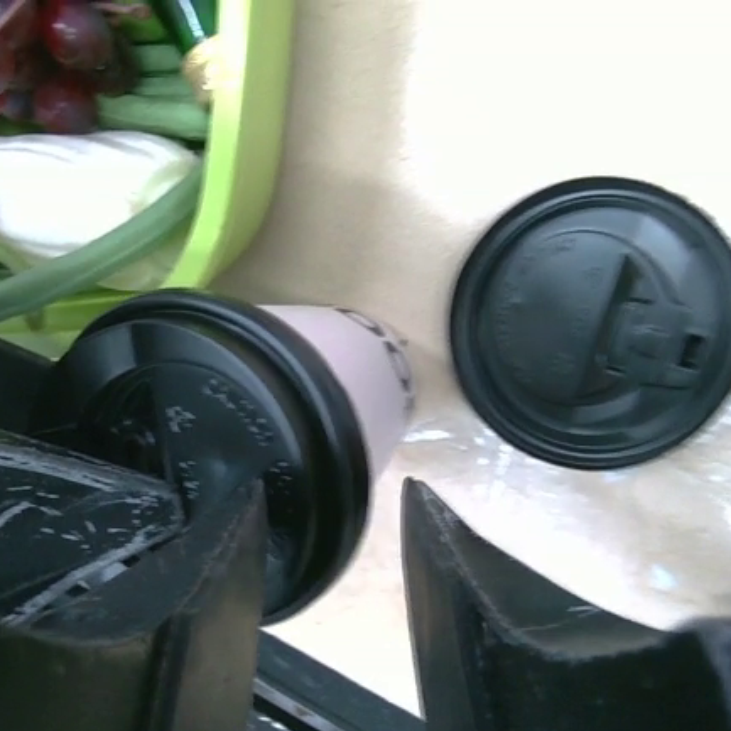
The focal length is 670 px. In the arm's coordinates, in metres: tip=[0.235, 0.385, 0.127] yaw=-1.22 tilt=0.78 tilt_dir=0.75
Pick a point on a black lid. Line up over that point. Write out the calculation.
Black lid: at (603, 311)
Spot straight below the gripper: (334, 495)
Error right in the image ~ 0.055 m
Error up in the image ~ 0.040 m
Image right, in the arm's axes = (cos(yaw), sin(yaw)) = (cos(-1.22), sin(-1.22)) = (0.344, -0.939)
Image up, in the arm's axes = (-sin(yaw), cos(yaw)) = (0.939, 0.344)
Move = error right * image right + error up * image up = 0.055 * (0.344, -0.939) + 0.040 * (0.939, 0.344) = (0.056, -0.038) m
Target = tip + move = (0.235, 0.385) + (0.056, -0.038) = (0.291, 0.347) m
Length of the move = sqrt(0.056**2 + (-0.038)**2) = 0.068 m
Lined up already (within 0.02 m)? 0.068 >= 0.02, so no
